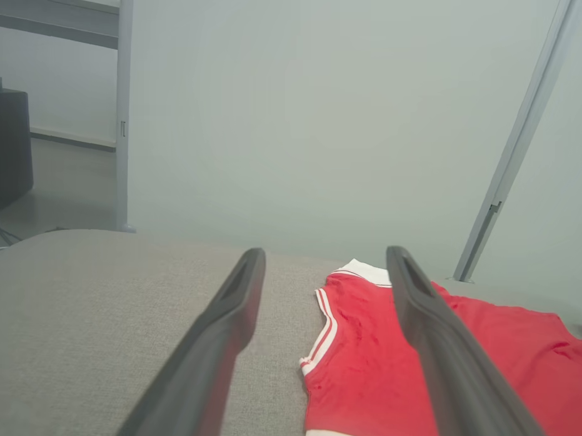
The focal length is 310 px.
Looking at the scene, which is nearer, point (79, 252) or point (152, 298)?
point (152, 298)

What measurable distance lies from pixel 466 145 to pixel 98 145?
275.8 centimetres

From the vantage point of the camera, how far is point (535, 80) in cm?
71.3

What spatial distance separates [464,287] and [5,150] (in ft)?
5.751

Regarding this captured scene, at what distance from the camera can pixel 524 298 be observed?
0.547 m

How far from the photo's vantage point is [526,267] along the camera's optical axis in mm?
881

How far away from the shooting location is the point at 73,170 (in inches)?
81.92

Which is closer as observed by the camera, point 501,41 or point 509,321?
point 509,321

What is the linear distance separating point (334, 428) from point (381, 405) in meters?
0.050

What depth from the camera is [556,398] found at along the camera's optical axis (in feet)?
0.933

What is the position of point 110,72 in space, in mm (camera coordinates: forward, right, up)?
(2447, -1323, 1074)

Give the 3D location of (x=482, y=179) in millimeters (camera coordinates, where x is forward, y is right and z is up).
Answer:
(797, 529, 109)

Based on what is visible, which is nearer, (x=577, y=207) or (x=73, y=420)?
(x=73, y=420)

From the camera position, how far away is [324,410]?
0.248 meters

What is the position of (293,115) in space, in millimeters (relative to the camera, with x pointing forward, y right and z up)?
(761, 7, 246)

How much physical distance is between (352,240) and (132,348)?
65.5cm

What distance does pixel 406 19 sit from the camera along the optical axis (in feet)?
2.251

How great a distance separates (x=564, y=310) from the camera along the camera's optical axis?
0.526 m

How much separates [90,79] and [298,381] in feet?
9.627

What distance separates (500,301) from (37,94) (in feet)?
10.726

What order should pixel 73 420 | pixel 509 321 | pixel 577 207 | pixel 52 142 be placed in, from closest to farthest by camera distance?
pixel 73 420, pixel 509 321, pixel 577 207, pixel 52 142

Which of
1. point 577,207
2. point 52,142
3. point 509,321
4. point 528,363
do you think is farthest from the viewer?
point 52,142

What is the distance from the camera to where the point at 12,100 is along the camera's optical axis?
137.5cm
